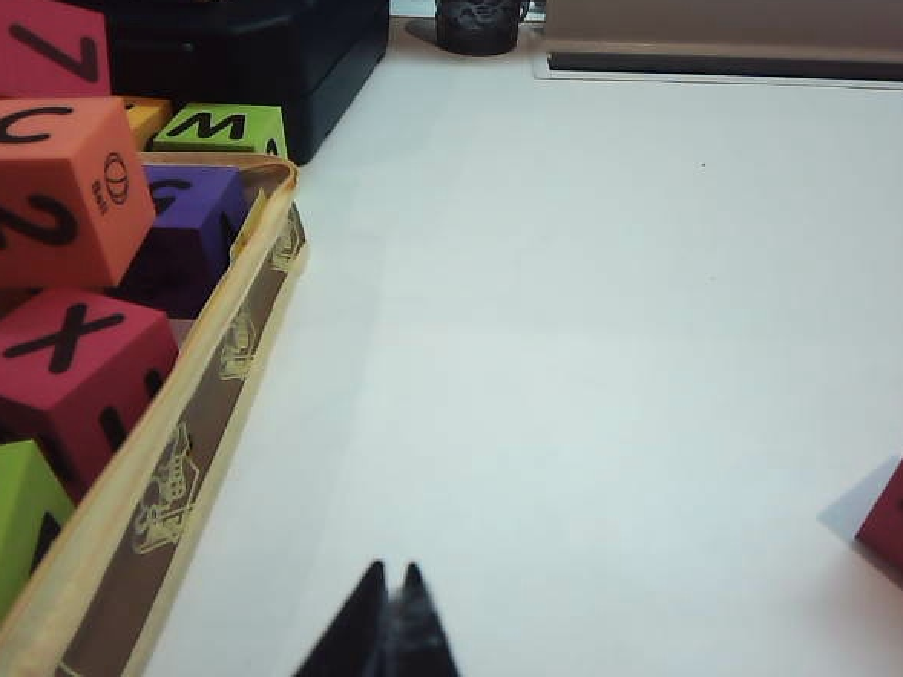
> With y growing downward, would a filter keeping objects whose y is greater than the y of the red block near (68,371) keep the orange block near (54,195)?
No
> Taking max over x of the image's centre point and the orange block near (54,195), which would be picked, the centre or the object?
The centre
